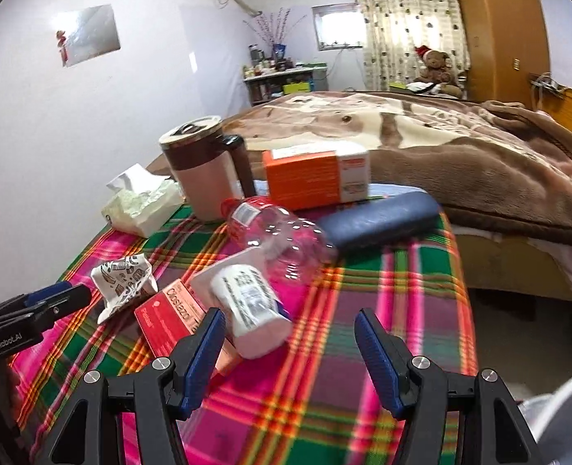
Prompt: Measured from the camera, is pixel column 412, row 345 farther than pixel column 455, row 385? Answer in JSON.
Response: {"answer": true}

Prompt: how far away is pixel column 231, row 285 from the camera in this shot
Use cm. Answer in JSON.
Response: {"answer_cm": 17.0}

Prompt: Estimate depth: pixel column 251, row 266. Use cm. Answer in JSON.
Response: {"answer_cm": 18.7}

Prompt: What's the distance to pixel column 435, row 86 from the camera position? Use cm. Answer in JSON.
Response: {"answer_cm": 165.3}

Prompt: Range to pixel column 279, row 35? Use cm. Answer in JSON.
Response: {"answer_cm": 204.5}

